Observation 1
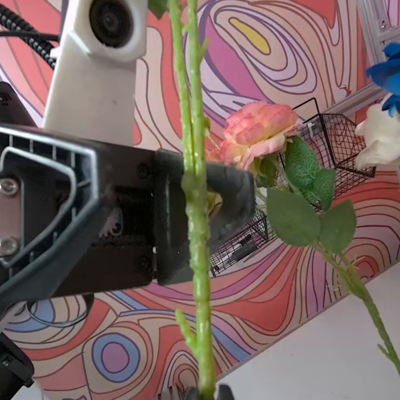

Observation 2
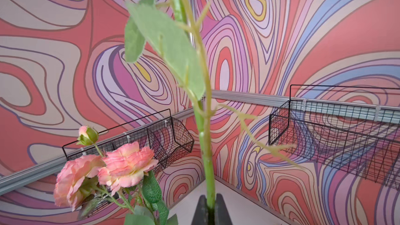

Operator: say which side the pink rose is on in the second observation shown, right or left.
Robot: left
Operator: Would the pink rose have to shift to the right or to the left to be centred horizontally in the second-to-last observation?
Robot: left
